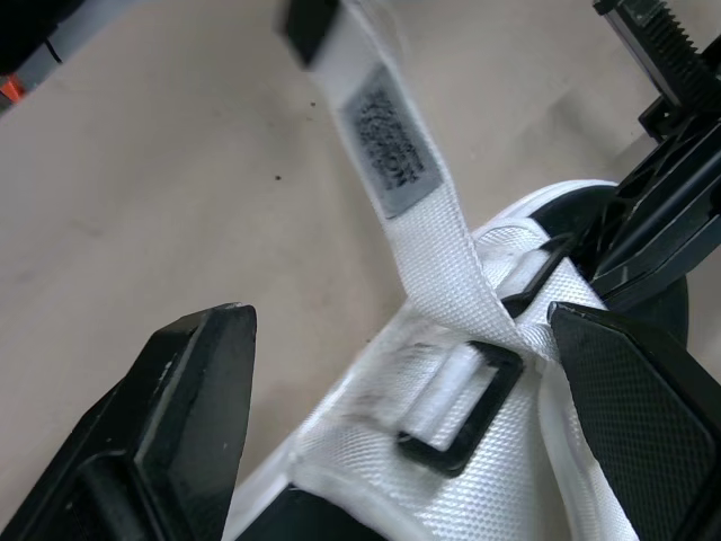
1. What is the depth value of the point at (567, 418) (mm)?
Maybe 99 millimetres.
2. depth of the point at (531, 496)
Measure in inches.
Its depth is about 3.8 inches.
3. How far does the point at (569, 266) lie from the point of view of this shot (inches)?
It's 4.9 inches away.
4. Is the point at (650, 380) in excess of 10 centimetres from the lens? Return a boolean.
false
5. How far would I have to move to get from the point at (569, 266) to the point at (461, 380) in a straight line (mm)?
Roughly 49 millimetres.
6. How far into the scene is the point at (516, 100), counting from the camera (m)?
0.171 metres from the camera.
